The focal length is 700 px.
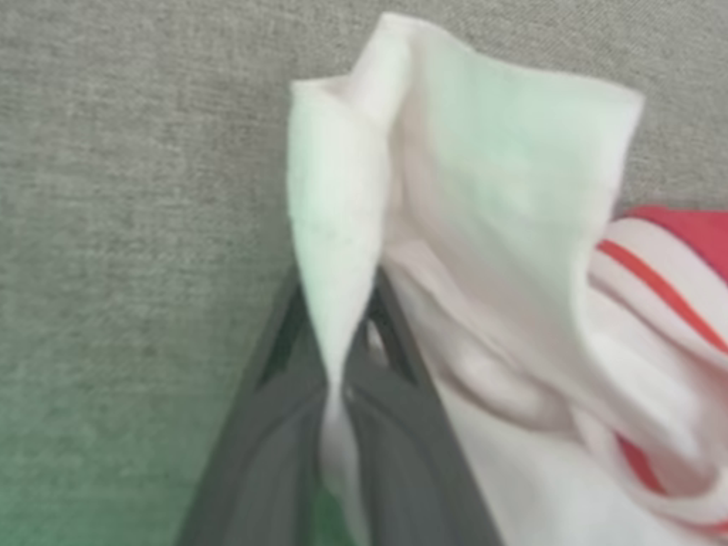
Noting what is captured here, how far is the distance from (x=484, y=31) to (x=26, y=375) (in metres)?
0.136

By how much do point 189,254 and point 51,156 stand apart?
32mm

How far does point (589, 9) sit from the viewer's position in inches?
7.98

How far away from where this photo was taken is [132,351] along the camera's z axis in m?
0.122

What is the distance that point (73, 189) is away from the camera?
0.128 m

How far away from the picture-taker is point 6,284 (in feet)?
0.390

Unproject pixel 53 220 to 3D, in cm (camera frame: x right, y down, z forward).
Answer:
(-5.6, -0.9, 12.5)

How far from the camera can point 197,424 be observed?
0.403ft

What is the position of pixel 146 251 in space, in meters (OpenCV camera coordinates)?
(-0.040, -0.004, 0.129)

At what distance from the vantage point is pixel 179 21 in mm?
149

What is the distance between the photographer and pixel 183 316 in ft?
0.418

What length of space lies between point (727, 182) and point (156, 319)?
0.529ft

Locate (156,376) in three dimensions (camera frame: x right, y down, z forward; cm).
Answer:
(-3.5, 1.7, 12.3)

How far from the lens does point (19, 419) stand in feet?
0.371

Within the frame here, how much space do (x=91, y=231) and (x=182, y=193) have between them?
18 millimetres

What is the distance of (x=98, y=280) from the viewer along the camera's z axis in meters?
0.124
